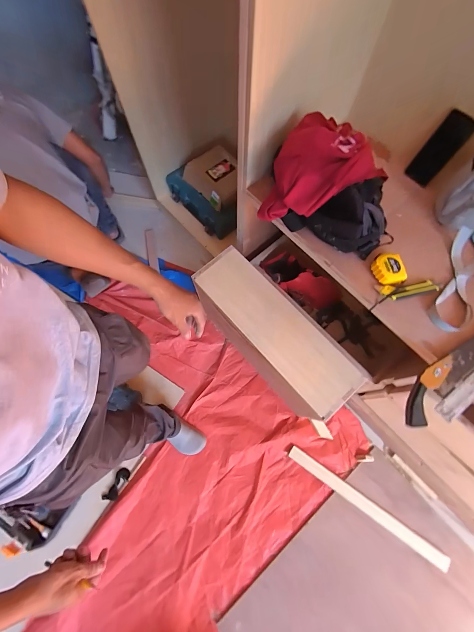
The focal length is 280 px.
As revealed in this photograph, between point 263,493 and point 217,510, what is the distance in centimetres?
18.6

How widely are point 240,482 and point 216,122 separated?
137.9 centimetres

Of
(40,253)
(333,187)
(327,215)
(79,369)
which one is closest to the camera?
(40,253)

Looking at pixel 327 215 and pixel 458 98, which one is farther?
pixel 458 98

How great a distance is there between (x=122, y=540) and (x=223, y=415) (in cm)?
56.5

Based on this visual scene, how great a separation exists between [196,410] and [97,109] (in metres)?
1.66

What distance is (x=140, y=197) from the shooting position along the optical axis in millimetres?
1478

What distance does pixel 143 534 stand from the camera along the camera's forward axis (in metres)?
1.02

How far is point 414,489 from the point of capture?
3.578 feet

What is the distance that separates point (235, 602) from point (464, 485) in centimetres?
86.7

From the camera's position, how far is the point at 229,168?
1.23 metres

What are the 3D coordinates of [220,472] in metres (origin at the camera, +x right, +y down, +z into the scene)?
(-0.065, 0.618, 1.093)

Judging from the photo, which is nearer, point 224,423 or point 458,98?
point 458,98

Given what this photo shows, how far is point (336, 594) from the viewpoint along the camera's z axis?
93.5 centimetres

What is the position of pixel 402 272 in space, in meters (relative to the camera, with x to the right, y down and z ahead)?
(0.387, -0.101, 0.645)

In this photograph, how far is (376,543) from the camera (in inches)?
38.49

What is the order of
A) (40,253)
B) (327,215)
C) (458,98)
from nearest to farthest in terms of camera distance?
(40,253) < (327,215) < (458,98)

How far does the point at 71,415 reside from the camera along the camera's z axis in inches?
18.99

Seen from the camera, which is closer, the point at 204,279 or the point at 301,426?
the point at 204,279

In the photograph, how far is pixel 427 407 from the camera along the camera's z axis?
30.21 inches

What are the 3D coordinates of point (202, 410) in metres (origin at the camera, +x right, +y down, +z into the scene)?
(-0.144, 0.401, 1.168)

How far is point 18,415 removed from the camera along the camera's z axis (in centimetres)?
28.9

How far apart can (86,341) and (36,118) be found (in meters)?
0.98
